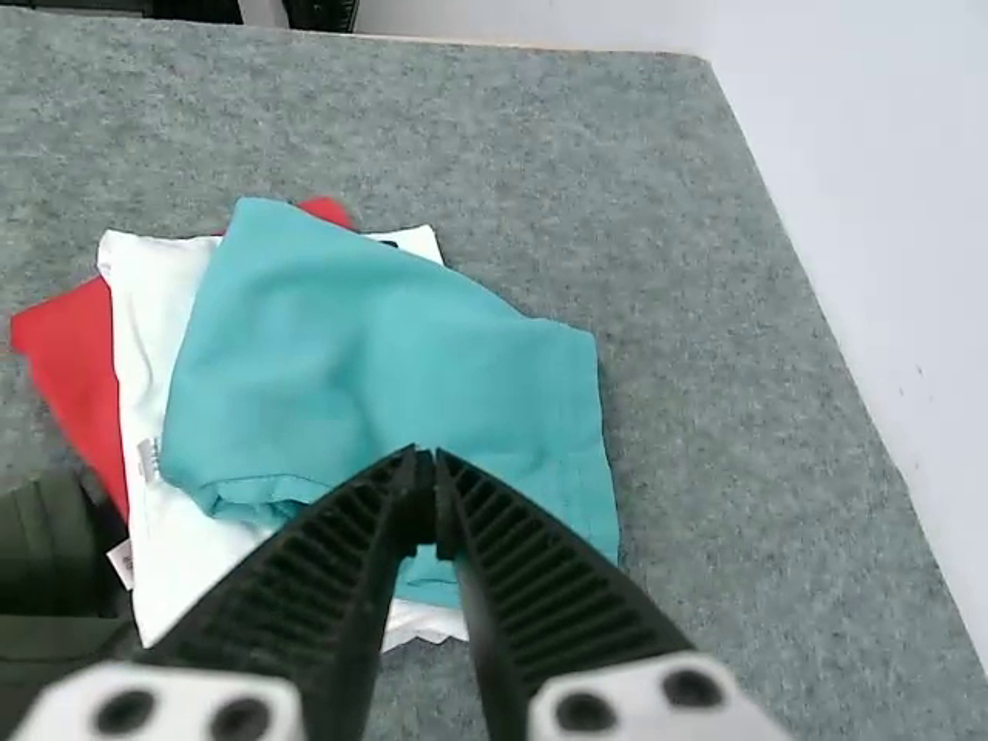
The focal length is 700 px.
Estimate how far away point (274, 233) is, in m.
0.26
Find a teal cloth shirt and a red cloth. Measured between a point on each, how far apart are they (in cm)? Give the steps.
Teal cloth shirt: at (337, 348), depth ≈ 25.1 cm
Red cloth: at (64, 335), depth ≈ 24.2 cm
Gap in the image plane ≈ 9.2 cm
Depth gap = 25.1 - 24.2 = 0.9 cm
Total distance = √(gap in the image plane² + depth gap²) = √(9.2² + 0.9²) = 9.2 cm
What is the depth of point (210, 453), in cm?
21.6
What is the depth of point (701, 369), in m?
0.35
